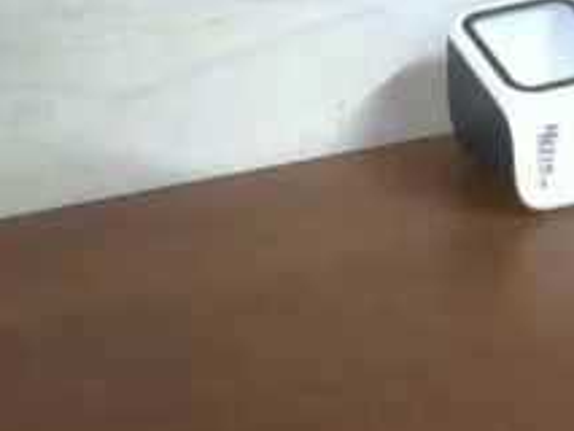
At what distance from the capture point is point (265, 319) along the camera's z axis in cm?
45.7

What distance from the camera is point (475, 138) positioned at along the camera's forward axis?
1.878 feet

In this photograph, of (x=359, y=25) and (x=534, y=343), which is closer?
(x=534, y=343)

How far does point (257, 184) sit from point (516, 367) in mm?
259

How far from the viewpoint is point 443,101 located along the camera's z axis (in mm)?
638

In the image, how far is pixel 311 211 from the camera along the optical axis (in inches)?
22.12

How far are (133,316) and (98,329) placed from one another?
0.068ft

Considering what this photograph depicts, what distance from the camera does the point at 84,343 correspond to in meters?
0.45

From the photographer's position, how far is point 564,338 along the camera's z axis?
0.42 m

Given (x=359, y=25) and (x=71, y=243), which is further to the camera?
(x=359, y=25)

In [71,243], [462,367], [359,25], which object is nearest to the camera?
[462,367]

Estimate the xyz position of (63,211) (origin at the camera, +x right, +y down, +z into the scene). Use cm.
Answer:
(-15.9, -0.3, 60.9)

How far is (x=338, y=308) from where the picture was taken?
18.04 inches

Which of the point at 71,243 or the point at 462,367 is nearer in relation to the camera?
the point at 462,367

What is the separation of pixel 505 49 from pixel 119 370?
0.971 feet

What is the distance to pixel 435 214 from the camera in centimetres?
54.0

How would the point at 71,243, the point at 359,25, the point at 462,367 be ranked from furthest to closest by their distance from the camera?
1. the point at 359,25
2. the point at 71,243
3. the point at 462,367

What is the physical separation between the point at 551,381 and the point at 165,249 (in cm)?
24.5

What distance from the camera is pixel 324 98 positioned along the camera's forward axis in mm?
623

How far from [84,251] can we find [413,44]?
0.853ft

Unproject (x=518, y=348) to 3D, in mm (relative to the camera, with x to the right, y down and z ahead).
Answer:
(103, 61, 413)

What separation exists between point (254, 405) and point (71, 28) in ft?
0.99

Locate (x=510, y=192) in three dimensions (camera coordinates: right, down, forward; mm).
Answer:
(129, -12, 545)
